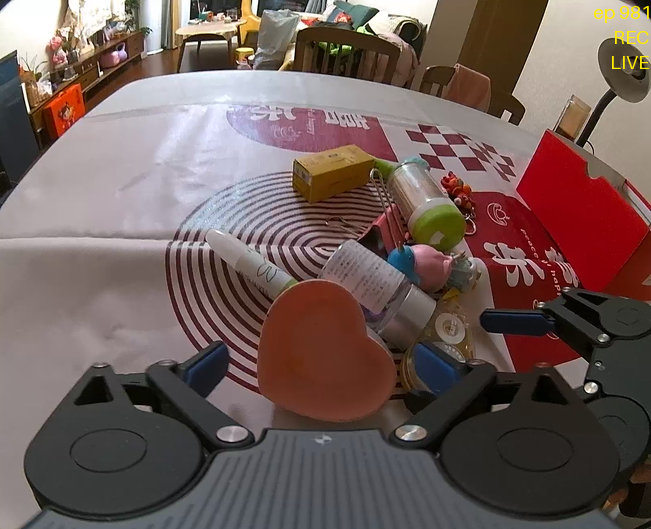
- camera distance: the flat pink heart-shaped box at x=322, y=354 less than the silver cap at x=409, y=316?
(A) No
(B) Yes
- B
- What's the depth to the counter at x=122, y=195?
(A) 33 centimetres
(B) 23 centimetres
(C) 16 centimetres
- B
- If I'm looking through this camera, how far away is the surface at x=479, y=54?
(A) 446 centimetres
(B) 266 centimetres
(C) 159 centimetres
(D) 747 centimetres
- C
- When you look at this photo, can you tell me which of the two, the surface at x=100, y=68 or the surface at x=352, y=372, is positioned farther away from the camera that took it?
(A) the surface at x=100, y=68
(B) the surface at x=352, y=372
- A
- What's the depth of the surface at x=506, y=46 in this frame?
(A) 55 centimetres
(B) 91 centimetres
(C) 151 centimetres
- C
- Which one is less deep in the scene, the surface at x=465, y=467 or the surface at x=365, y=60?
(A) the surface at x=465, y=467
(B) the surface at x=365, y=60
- A
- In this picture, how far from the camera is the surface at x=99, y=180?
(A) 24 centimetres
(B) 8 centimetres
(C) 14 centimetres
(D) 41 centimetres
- A
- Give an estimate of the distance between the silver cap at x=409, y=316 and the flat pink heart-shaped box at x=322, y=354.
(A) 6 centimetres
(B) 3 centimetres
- A
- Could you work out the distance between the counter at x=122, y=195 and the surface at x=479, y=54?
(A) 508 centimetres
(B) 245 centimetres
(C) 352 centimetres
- B
